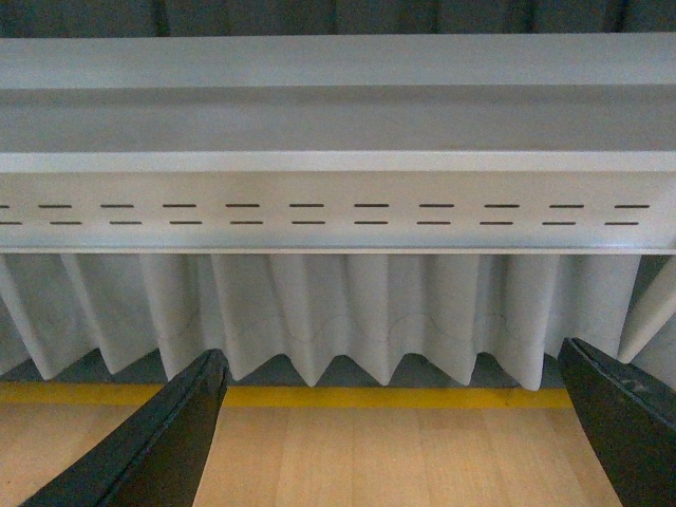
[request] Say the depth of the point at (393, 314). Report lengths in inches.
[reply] 29.6 inches
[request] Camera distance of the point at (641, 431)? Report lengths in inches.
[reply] 2.9 inches
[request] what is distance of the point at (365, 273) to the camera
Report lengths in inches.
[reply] 26.9 inches
